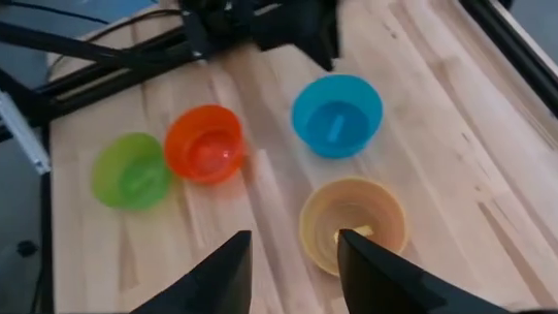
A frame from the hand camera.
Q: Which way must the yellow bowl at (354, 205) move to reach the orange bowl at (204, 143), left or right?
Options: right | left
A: left
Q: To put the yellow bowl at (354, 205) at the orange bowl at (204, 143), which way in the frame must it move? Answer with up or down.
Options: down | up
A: up
